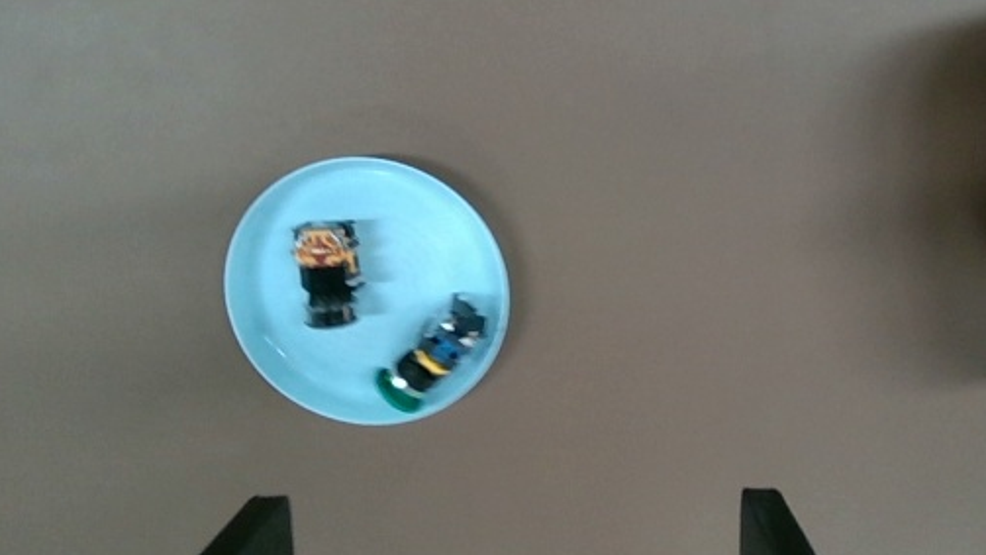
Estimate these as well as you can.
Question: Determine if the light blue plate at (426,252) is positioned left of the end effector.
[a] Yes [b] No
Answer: a

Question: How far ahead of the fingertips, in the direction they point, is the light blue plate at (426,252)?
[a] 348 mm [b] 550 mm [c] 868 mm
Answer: a

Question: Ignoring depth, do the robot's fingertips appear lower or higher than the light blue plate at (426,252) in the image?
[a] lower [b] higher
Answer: a

